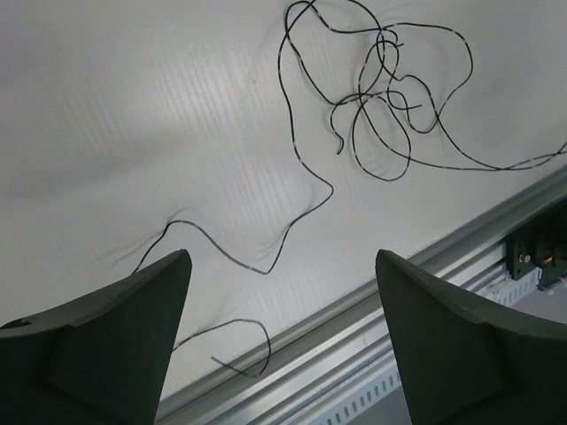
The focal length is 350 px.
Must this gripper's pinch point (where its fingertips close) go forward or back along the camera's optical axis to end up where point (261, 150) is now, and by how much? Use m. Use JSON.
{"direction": "forward", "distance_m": 0.110}

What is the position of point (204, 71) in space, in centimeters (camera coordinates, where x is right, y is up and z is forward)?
(-5.4, 9.6, 22.7)

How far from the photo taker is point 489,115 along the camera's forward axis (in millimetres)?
353

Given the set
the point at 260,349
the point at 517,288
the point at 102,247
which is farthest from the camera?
the point at 517,288

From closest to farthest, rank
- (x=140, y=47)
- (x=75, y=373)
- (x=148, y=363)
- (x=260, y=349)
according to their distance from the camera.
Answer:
(x=75, y=373), (x=148, y=363), (x=140, y=47), (x=260, y=349)

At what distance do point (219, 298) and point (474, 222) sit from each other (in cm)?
29.8

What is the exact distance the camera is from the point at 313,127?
272 millimetres

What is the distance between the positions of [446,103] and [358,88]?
0.103m

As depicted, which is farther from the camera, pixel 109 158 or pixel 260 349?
pixel 260 349

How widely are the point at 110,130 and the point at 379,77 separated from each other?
0.208 metres

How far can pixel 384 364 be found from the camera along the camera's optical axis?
396 millimetres

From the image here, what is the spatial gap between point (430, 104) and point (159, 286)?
294 millimetres

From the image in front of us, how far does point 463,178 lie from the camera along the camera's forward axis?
0.363 m

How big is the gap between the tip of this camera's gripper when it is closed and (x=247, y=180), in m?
0.124

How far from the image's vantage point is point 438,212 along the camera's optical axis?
362 millimetres

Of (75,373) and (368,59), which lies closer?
(75,373)

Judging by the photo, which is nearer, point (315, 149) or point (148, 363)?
point (148, 363)

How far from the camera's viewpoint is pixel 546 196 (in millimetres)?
440

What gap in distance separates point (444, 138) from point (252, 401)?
31.3 centimetres

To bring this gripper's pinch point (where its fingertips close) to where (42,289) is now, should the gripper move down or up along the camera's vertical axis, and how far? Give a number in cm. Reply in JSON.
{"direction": "down", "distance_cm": 2.9}

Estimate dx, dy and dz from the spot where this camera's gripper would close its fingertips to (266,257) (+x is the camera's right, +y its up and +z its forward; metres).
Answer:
(-0.015, -0.015, 0.138)

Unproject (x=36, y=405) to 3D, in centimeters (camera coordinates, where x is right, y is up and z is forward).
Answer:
(-4.5, -3.4, 6.3)

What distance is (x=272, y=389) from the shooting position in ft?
1.098

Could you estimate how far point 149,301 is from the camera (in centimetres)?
10.6

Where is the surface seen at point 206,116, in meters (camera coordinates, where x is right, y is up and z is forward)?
(-0.054, 0.069, 0.236)

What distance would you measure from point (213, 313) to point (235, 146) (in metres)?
0.135

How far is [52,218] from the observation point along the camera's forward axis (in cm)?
21.4
